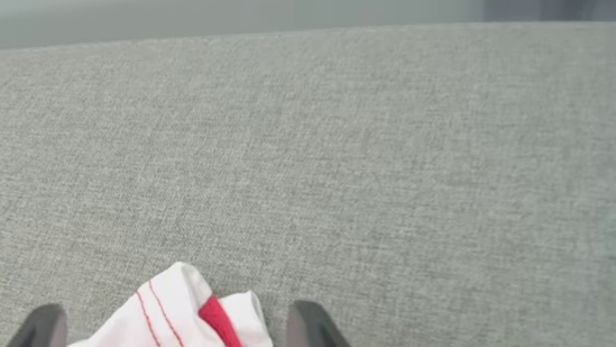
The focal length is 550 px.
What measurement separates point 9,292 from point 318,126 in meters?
0.127

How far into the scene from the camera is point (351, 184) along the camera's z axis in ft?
0.571

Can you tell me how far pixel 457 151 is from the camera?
0.174m

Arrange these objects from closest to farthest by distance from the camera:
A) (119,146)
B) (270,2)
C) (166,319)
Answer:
(166,319), (119,146), (270,2)

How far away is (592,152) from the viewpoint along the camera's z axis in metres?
0.164

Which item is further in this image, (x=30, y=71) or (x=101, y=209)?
(x=30, y=71)

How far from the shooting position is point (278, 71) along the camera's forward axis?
21.4cm

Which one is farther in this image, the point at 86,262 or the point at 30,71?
the point at 30,71

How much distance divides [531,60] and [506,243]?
0.065 metres

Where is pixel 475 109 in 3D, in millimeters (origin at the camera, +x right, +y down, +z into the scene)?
(47, -17, 182)

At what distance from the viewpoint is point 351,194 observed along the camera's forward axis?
17.2 cm

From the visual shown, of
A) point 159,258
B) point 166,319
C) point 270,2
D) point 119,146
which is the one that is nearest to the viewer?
point 166,319

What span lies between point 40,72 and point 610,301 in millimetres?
238

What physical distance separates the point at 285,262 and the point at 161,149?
72 mm

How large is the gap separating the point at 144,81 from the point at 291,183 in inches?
3.56

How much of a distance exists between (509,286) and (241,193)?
8.1cm

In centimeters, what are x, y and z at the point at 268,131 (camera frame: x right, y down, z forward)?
(-1.4, -1.4, 19.5)

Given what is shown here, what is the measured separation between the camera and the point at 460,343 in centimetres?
14.1

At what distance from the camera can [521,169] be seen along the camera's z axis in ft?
0.544

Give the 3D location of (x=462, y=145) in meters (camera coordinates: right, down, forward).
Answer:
(0.042, -0.007, 0.174)

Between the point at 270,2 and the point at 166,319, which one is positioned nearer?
the point at 166,319

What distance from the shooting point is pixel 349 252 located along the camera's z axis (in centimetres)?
16.1

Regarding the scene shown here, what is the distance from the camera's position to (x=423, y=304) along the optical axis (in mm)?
148
